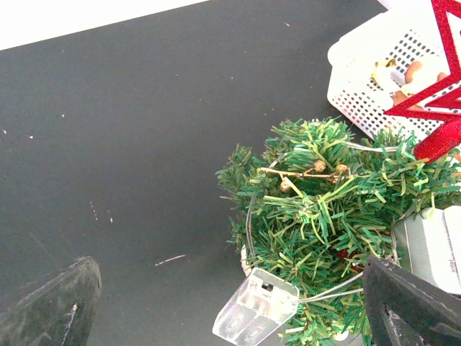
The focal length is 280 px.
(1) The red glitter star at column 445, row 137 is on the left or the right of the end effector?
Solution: right
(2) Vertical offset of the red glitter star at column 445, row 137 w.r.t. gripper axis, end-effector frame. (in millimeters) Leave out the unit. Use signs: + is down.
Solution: -31
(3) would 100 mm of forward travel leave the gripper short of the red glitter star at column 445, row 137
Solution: nope
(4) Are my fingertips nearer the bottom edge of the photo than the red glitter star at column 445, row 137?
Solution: yep
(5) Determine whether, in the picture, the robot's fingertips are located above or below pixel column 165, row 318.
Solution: above
